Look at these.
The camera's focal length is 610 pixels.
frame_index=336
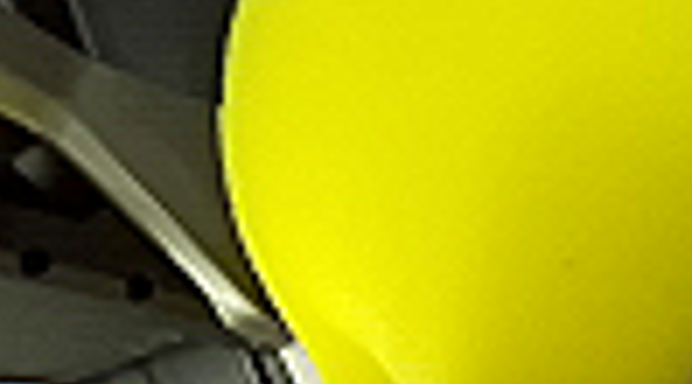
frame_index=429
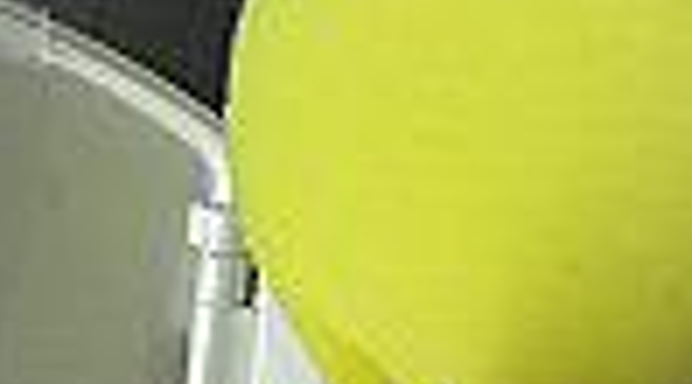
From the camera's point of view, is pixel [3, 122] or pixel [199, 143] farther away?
pixel [199, 143]
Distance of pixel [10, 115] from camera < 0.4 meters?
Yes.
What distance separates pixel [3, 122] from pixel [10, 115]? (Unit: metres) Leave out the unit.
0.004
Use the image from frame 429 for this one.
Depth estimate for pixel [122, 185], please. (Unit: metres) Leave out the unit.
0.261
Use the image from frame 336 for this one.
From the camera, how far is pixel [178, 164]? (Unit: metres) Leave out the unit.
0.198
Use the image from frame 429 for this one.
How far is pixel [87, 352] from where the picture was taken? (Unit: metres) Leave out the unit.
0.260
